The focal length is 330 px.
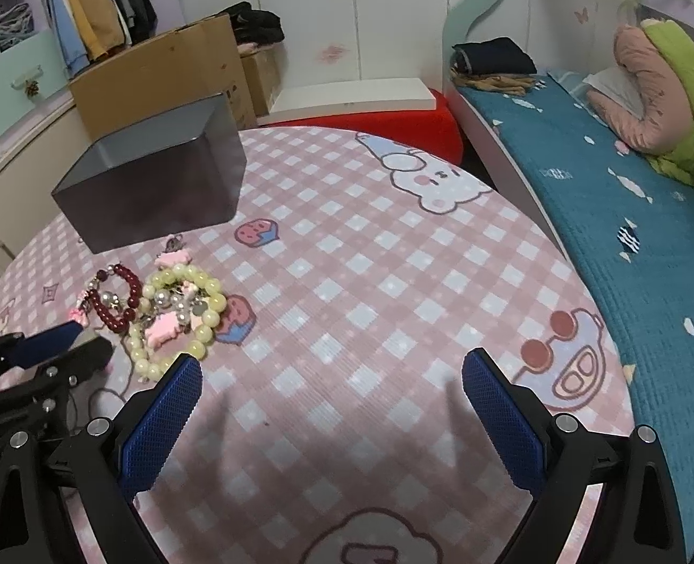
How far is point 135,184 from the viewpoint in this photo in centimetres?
18.4

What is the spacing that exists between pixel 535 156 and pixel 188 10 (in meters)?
1.485

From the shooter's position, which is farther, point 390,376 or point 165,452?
point 390,376

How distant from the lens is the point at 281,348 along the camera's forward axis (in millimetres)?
157

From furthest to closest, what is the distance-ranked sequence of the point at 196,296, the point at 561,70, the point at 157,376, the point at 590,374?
the point at 561,70 → the point at 196,296 → the point at 157,376 → the point at 590,374

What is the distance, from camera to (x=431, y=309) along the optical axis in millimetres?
163

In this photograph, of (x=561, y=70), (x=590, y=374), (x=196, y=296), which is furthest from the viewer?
(x=561, y=70)

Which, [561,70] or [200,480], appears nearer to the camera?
[200,480]

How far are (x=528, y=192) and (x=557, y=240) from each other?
17.1 cm

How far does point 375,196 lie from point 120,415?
7.85 inches

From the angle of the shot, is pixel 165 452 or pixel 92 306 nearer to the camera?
pixel 165 452

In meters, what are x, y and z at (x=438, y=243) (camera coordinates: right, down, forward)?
(0.055, -0.023, 0.190)

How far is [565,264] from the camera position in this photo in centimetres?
16.9

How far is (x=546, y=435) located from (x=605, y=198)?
864mm

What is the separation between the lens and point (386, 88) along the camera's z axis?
1194 mm

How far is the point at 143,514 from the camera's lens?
10.3cm

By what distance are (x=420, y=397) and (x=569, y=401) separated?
7.5 cm

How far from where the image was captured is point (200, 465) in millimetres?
121

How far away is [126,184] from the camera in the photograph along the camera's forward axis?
0.596ft

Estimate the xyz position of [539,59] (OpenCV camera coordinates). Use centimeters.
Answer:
(95.0, -104.5, 110.9)

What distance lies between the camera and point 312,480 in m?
0.117

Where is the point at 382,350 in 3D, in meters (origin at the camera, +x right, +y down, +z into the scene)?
(0.017, 0.032, 0.152)

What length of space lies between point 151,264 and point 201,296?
0.066 meters
